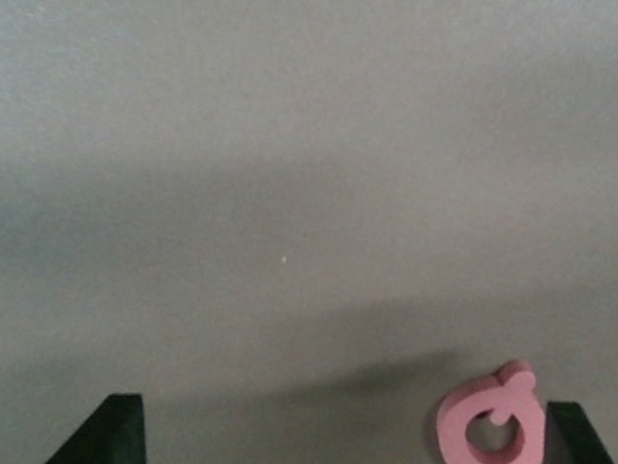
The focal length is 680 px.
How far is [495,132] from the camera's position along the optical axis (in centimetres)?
18.5

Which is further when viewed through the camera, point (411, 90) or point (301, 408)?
point (301, 408)

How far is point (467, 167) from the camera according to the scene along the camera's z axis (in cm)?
18.9

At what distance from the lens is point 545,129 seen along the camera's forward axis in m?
0.18

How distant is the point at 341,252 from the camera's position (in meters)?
0.20

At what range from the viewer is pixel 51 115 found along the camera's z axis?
19.7 cm

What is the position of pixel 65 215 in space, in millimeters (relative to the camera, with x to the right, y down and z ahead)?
(-69, -5, 204)

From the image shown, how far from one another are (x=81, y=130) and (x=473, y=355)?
13.0 cm

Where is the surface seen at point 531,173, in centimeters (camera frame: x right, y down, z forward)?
(6.3, -1.7, 18.7)

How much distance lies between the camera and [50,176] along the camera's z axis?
0.660 ft

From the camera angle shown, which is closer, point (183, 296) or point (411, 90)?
point (411, 90)

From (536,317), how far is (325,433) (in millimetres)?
73

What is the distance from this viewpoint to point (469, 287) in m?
0.20

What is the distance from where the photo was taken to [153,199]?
0.20 meters

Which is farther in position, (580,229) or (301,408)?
(301,408)

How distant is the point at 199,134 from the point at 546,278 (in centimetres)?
10.8

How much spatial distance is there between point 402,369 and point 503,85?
8.9 centimetres

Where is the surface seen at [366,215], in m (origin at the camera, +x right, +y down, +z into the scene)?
(0.017, -0.005, 0.195)

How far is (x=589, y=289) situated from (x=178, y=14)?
14.0 centimetres

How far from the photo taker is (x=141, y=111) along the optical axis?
19.4cm

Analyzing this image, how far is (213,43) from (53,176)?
0.06 metres
